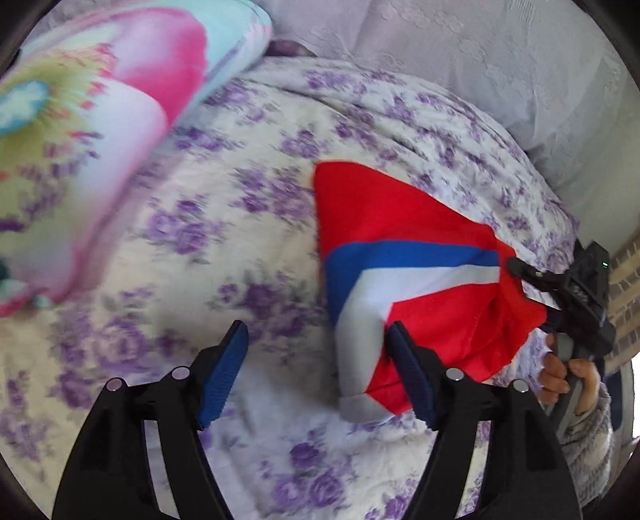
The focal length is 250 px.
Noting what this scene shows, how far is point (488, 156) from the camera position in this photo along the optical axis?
31.9 cm

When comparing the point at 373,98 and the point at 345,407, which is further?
the point at 373,98

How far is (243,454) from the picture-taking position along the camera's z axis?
0.088 meters

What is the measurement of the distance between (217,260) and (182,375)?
7.6 cm

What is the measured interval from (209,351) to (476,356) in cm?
17.8

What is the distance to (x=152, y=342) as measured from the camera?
0.093 meters

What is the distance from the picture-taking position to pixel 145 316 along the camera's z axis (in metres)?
0.097

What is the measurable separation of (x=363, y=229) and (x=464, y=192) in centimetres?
28.6

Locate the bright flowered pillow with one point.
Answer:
[92, 132]

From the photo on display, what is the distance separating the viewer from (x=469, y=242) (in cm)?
18.3

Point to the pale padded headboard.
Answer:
(500,72)

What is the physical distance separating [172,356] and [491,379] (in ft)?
0.863

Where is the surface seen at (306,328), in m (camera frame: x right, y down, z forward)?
(-0.006, 0.037, 0.138)

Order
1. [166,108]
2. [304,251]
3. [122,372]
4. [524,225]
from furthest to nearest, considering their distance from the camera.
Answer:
1. [524,225]
2. [304,251]
3. [166,108]
4. [122,372]

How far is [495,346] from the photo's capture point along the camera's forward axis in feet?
0.509

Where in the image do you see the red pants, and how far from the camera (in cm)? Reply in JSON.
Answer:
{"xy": [404, 256], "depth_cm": 15.0}

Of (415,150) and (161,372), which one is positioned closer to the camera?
(161,372)

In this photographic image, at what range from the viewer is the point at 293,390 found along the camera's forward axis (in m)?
0.116

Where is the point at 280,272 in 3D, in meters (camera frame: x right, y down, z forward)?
(-0.022, 0.005, 0.149)

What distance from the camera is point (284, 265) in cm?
15.3
